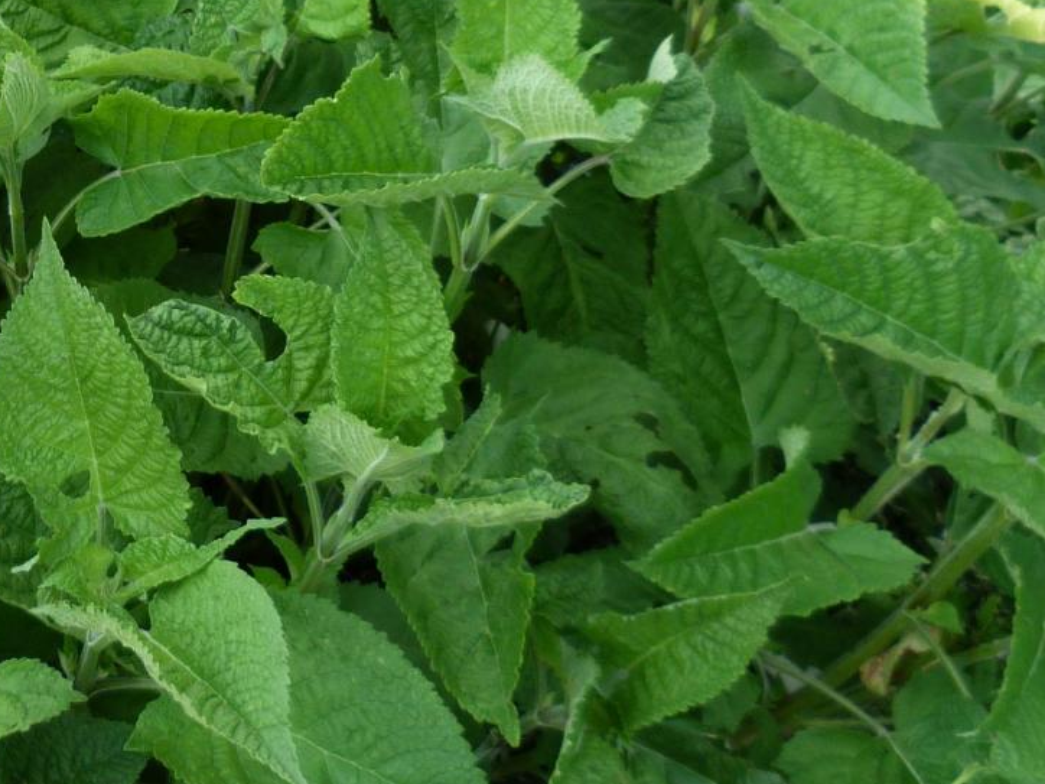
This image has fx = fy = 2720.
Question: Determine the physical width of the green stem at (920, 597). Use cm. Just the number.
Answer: 1.0

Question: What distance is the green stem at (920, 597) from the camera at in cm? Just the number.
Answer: 105.0

